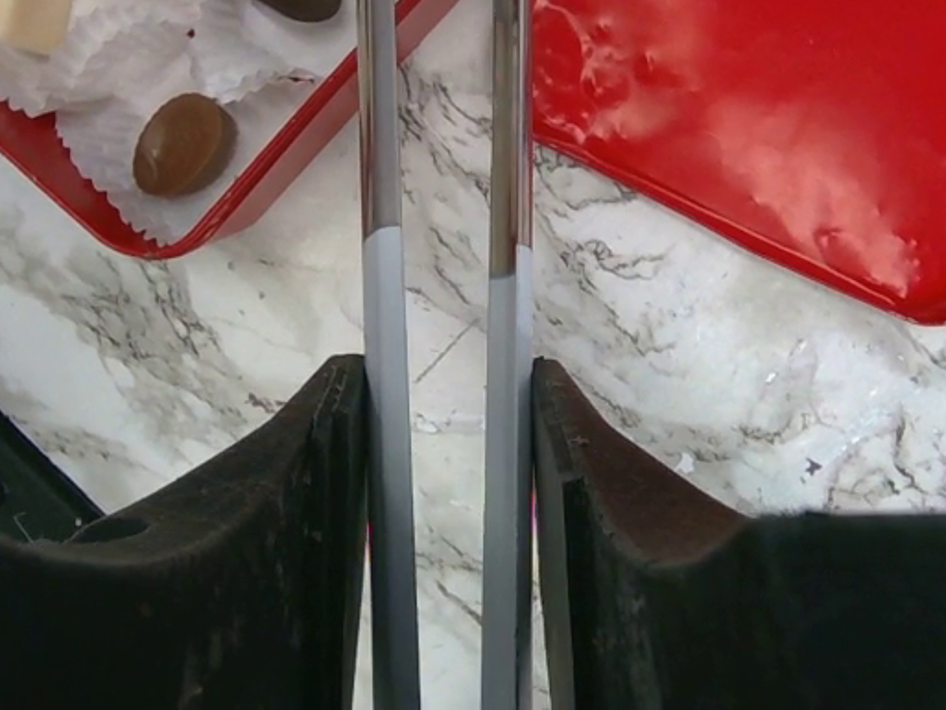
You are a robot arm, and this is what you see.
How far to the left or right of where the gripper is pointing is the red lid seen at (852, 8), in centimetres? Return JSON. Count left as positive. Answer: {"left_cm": -12.6}
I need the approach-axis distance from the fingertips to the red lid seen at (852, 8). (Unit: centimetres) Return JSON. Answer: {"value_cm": 15.0}
